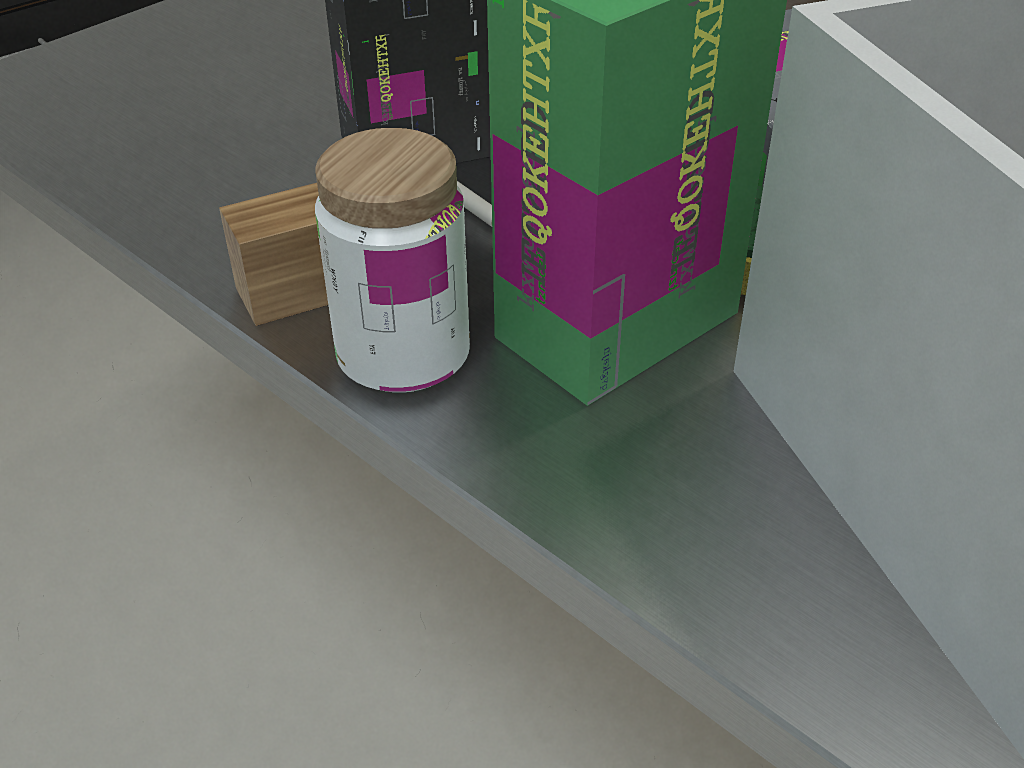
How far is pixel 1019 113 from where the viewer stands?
45.7cm

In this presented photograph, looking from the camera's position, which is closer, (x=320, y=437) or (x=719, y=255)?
(x=719, y=255)

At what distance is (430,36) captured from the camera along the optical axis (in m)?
0.593

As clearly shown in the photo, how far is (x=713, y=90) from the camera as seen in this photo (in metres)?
0.440

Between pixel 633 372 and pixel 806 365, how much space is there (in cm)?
8.5

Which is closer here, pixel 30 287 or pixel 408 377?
pixel 408 377

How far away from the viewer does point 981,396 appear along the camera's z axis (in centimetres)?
35.0

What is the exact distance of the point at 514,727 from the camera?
108.4 centimetres

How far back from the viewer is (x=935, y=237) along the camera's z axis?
35.3 cm

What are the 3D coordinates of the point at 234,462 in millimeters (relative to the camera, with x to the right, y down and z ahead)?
(-327, 92, 1348)

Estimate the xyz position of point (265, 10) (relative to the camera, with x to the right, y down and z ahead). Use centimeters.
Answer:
(-17.3, -26.2, 80.4)

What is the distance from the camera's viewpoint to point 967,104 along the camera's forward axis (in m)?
0.444

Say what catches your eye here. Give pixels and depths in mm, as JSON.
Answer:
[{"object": "jar", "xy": [394, 258], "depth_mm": 450}]

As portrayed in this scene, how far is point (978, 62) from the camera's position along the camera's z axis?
43.2 centimetres

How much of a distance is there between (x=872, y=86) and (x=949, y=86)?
0.286 ft

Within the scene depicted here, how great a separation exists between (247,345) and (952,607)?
325mm

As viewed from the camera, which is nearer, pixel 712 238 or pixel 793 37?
pixel 793 37

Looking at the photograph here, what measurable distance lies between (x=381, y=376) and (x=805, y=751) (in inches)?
8.96
